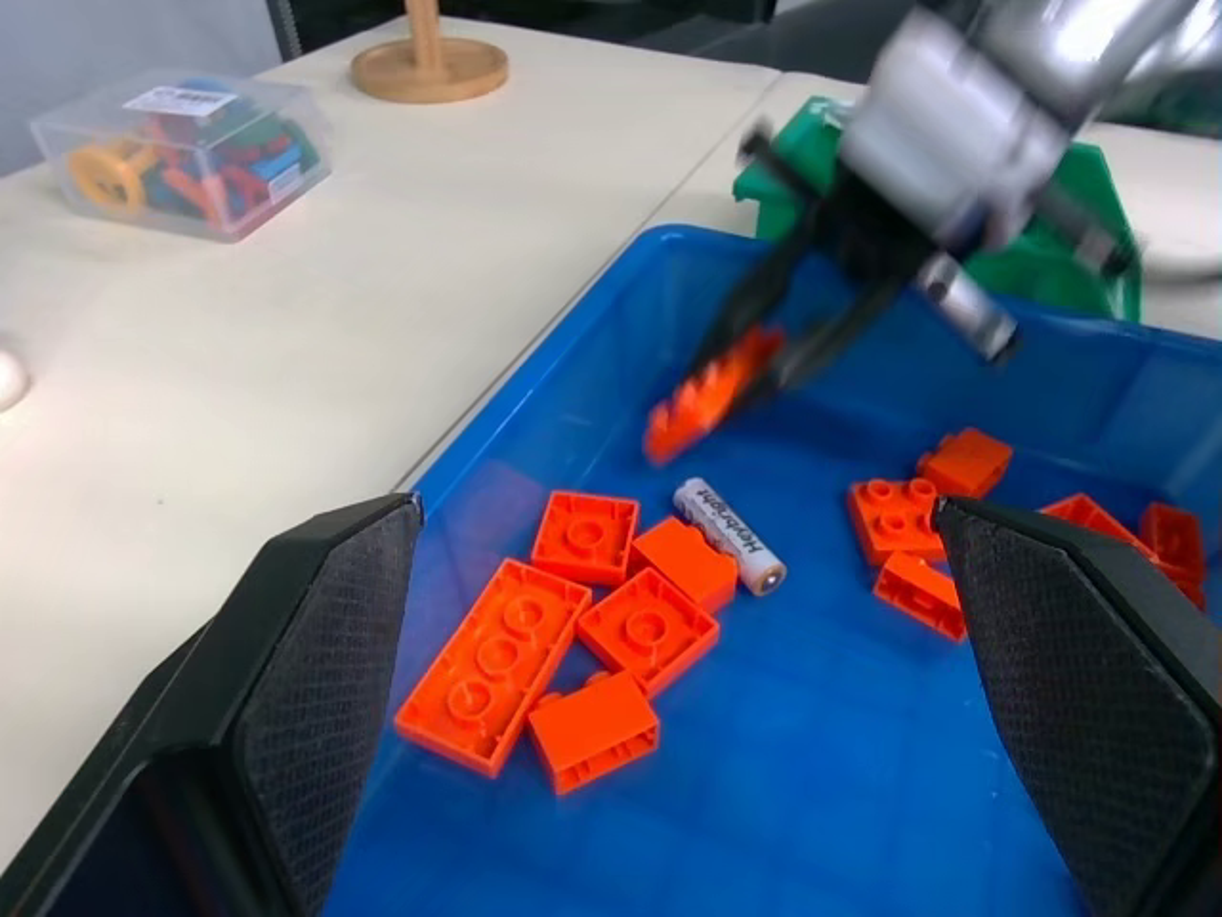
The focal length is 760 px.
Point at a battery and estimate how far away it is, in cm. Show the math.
Location: (760, 572)
Endpoints: (681, 486), (777, 588)
Size in pixels = √((777 − 681)² + (588 − 486)²) = 140 px
Physical size ≈ 4.8 cm
Distance from the camera = focal length × physical size / size in pixels = 760 × 4.8 / 140 = 26.1 cm
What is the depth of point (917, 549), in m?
0.251
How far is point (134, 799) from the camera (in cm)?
5.3
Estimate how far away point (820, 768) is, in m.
0.205
